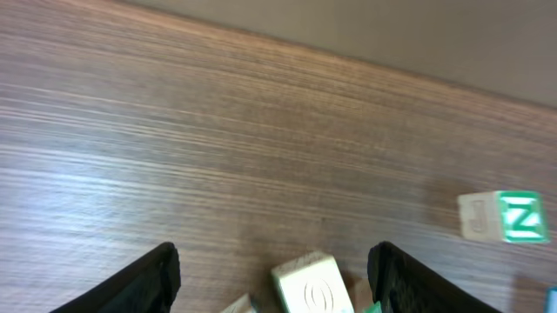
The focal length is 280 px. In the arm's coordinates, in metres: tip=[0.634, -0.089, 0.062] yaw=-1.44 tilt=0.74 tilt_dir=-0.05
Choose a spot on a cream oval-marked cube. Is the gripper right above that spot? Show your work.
Cream oval-marked cube: pixel (311, 285)
Spot straight below the gripper: (257, 248)
Offset right in the picture ≈ 0.022 m
Offset up in the picture ≈ -0.015 m
Picture right, in the arm's axes = (cos(yaw), sin(yaw)) = (cos(-1.44), sin(-1.44)) = (0.130, -0.991)
Picture up, in the arm's axes = (-sin(yaw), cos(yaw)) = (0.991, 0.130)
Move = offset right × picture right + offset up × picture up = 0.022 × (0.130, -0.991) + (-0.015) × (0.991, 0.130) = (-0.012, -0.024) m
Target = tip + move = (0.634, -0.089) + (-0.012, -0.024) = (0.622, -0.113) m
Length of the move = √((-0.012)² + (-0.024)²) = 0.027 m
Lined up (within 0.02 m)? 0.027 ≥ 0.02, so no
